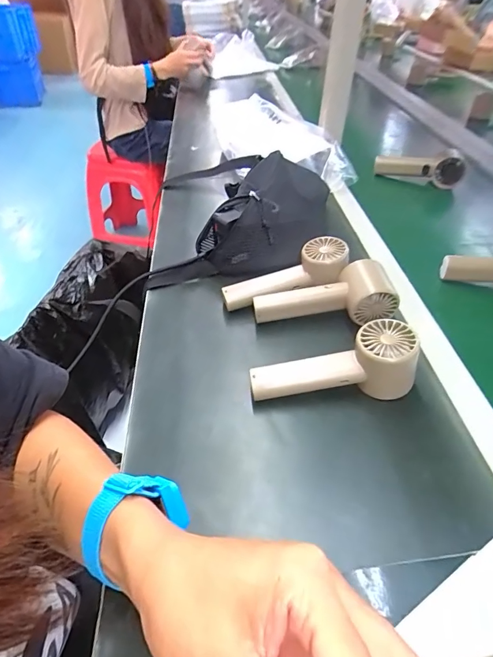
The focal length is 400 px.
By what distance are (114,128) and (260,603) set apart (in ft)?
5.20

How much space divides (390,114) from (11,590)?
1.70m

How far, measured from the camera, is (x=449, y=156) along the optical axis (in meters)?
0.73

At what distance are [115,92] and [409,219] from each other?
3.522 ft

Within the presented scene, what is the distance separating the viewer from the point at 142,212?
1.88 meters

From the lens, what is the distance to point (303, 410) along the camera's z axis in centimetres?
38.3

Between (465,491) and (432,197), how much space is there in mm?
601

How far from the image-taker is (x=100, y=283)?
0.82 metres

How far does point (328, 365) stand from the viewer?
384 mm

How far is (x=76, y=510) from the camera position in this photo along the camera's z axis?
24.3 centimetres

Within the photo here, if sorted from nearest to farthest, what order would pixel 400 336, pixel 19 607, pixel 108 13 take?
pixel 19 607
pixel 400 336
pixel 108 13

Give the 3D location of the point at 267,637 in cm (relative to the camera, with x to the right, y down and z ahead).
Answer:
(0.8, 11.1, 14.2)

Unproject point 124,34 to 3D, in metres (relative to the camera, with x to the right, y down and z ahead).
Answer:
(-0.385, -0.926, 1.249)

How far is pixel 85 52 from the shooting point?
1.18m

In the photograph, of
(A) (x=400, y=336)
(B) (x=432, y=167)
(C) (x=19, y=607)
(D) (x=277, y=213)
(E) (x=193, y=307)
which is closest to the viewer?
(C) (x=19, y=607)

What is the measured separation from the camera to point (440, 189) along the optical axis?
2.418ft

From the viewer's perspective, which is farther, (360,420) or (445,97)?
(445,97)

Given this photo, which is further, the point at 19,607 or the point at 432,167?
the point at 432,167

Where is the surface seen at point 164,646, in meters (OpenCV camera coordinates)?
(-0.030, 0.118, 0.147)

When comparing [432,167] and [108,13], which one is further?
[108,13]

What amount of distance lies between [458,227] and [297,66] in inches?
40.33

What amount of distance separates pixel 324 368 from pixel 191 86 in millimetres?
1331

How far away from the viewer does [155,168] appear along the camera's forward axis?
1458 millimetres
